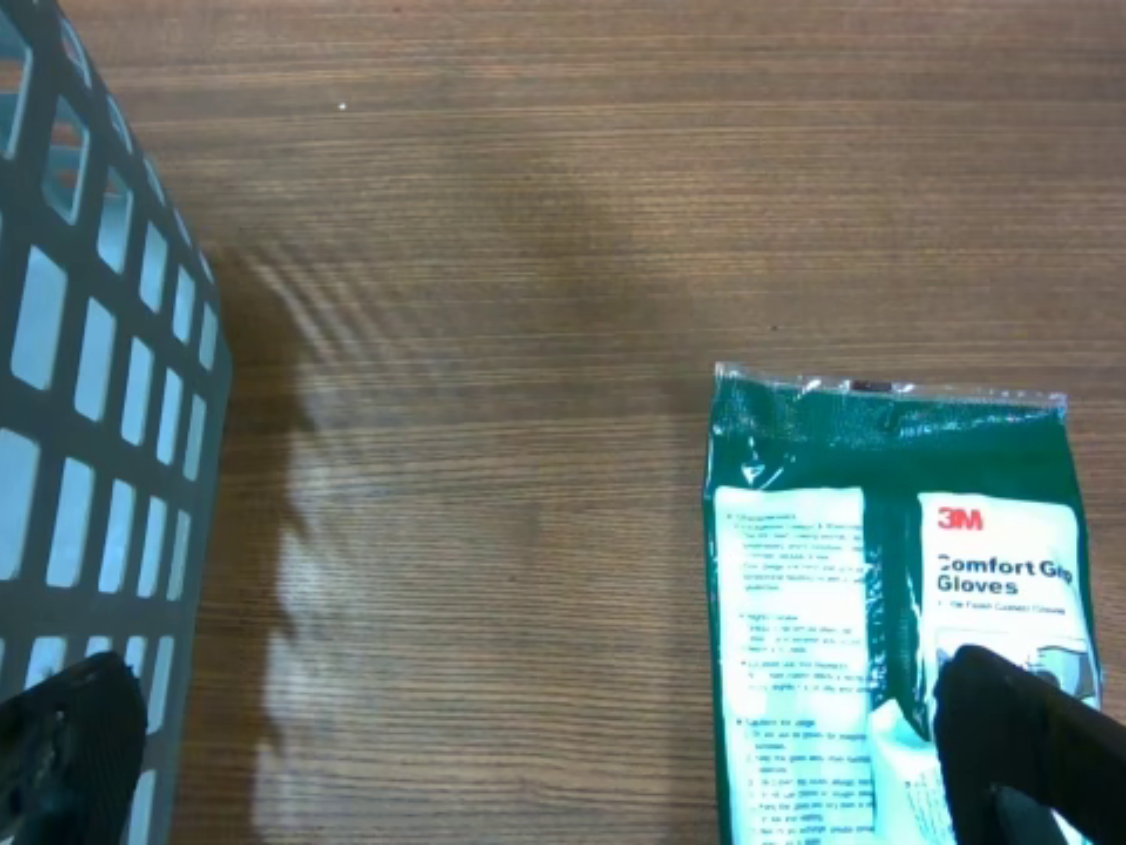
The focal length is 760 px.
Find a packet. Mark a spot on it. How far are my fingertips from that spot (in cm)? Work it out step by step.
Where the fingertips would meet: at (534, 694), depth ≈ 9.5 cm
Packet: at (897, 526), depth ≈ 26.6 cm
Forward = object depth - fingertip depth = 26.6 - 9.5 = 17.1 cm
Right of the fingertips ≈ 12.5 cm
Down from the fingertips ≈ 0.2 cm
Distance = √(forward² + right² + down²) = √(17.1² + 12.5² + 0.2²) = 21.2 cm
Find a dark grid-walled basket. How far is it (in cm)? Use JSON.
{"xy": [10, 362], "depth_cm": 14.3}
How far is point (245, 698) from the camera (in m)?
0.265
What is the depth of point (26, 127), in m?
0.148
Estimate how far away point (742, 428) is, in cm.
28.2
